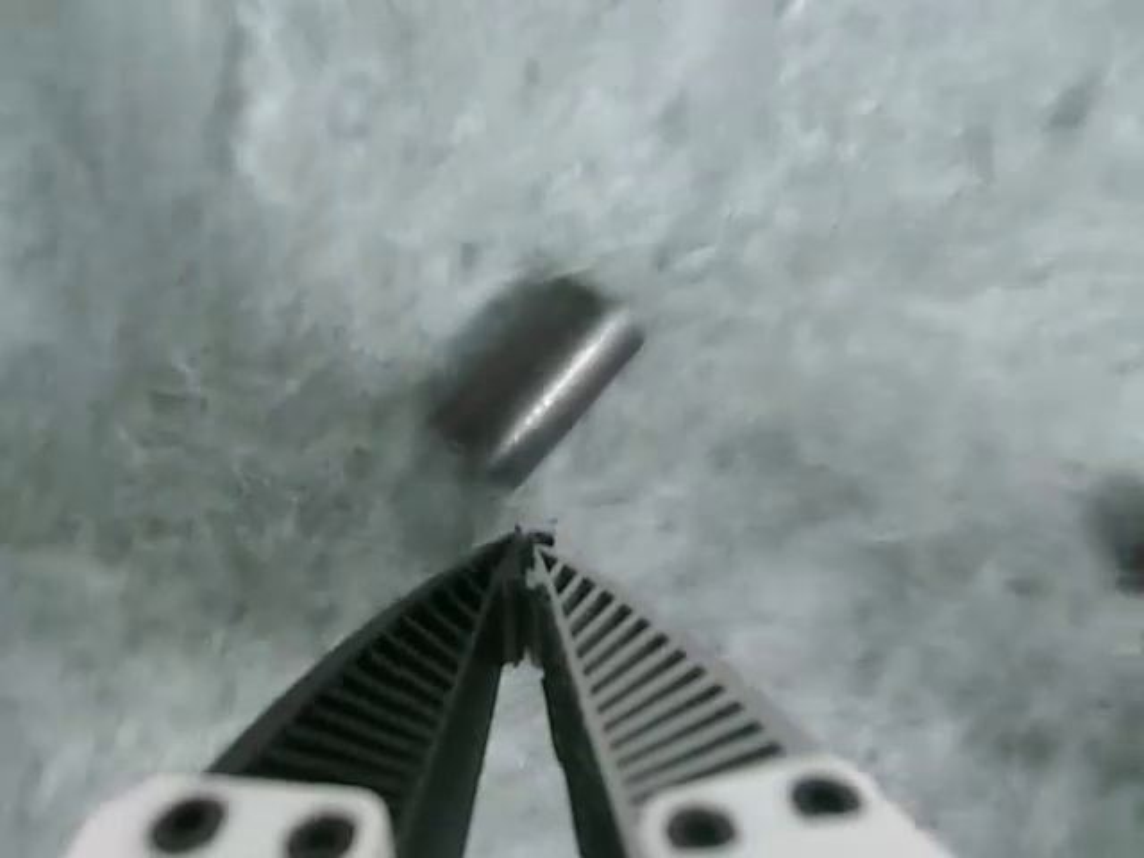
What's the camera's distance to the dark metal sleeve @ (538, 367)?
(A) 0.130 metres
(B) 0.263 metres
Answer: A
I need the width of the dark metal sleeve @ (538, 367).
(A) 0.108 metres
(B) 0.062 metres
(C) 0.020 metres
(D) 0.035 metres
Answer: D
